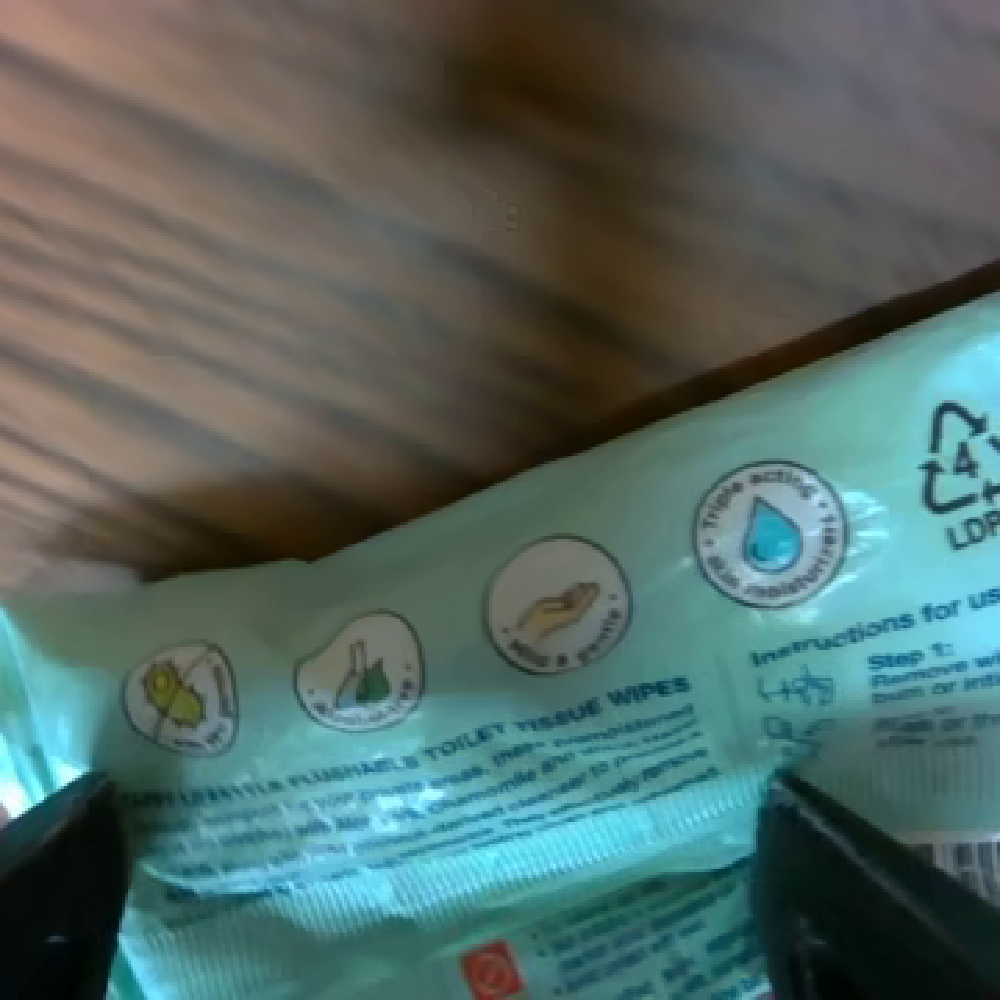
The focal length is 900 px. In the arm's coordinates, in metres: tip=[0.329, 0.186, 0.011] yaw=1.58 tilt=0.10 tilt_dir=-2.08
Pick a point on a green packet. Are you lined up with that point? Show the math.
Green packet: at (440, 734)
Where the gripper would land: (434, 826)
Error right in the picture ≈ 0.001 m
Error up in the picture ≈ 0.011 m
Picture right, in the arm's axes = (cos(yaw), sin(yaw)) = (cos(1.58), sin(1.58)) = (-0.009, 1.000)
Picture up, in the arm's axes = (-sin(yaw), cos(yaw)) = (-1.000, -0.009)
Move = error right · picture right + error up · picture up = 0.001 · (-0.009, 1.000) + 0.011 · (-1.000, -0.009) = (-0.011, 0.001) m
Target = tip + move = (0.329, 0.186) + (-0.011, 0.001) = (0.318, 0.187) m
Length of the move = √((-0.011)² + 0.001²) = 0.011 m
Lined up (within 0.02 m)? 0.011 < 0.02, so yes
